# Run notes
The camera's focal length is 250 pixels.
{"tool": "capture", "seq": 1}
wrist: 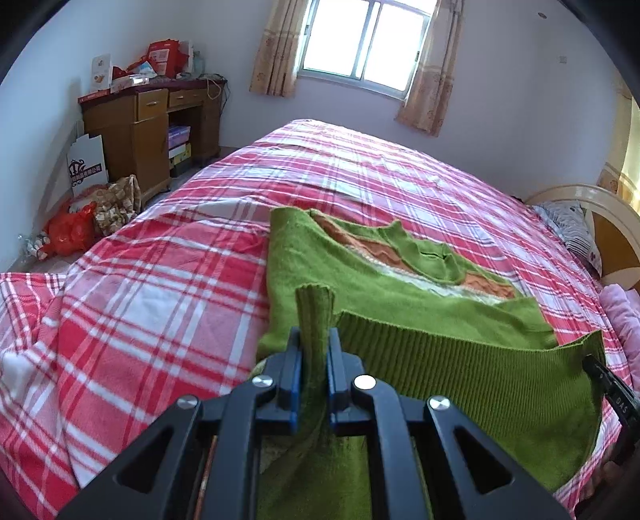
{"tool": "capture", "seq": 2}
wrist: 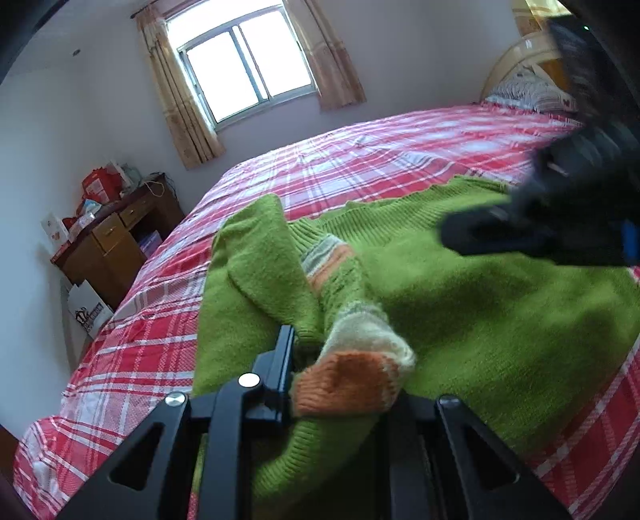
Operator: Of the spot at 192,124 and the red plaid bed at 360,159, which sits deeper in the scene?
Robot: The spot at 192,124.
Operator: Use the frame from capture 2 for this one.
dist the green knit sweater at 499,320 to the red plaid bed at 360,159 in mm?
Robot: Approx. 455 mm.
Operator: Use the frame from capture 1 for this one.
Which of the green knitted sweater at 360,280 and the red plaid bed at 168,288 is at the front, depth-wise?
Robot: The red plaid bed.
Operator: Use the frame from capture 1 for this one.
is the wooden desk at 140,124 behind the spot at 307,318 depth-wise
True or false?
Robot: True.
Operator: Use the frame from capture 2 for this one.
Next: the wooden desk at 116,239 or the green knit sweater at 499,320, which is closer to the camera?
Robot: The green knit sweater.
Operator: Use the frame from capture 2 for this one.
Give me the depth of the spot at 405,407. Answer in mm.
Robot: Approx. 65 mm.
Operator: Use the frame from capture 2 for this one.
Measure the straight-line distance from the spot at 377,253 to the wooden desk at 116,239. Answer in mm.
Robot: Approx. 1646 mm.
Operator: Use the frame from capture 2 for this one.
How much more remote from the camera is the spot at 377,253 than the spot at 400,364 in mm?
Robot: Approx. 110 mm.
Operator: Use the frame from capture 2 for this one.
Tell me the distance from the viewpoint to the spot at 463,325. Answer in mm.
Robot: Approx. 109 mm.
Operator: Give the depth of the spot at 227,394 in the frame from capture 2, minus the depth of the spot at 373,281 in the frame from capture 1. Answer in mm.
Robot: -169 mm.
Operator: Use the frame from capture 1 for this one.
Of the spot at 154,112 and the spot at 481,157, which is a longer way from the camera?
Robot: The spot at 481,157.
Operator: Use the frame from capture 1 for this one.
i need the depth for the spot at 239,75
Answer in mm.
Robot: Approx. 1551 mm.
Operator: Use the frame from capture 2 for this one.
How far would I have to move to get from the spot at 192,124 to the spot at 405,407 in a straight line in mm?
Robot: Approx. 2225 mm.
